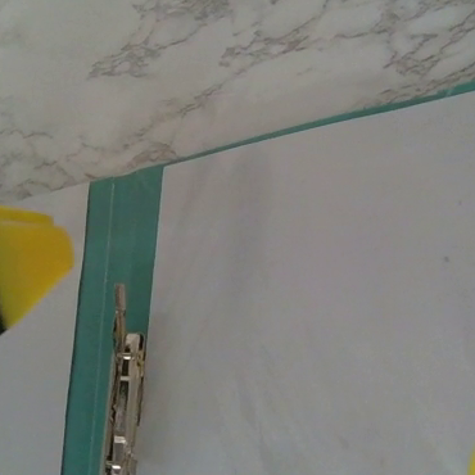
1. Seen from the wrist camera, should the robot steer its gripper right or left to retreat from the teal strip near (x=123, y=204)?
Right.
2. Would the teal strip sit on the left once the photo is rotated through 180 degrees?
No.
